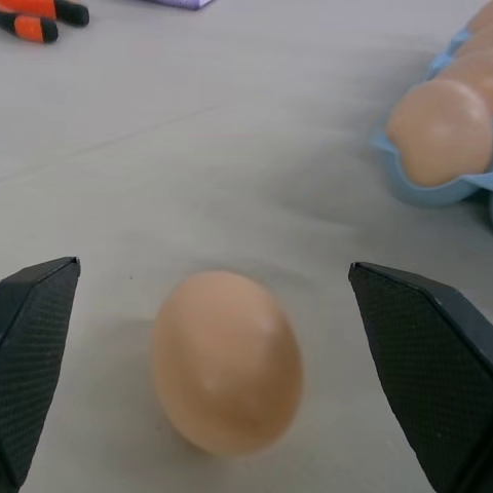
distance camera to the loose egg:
9 centimetres
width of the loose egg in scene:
4 centimetres
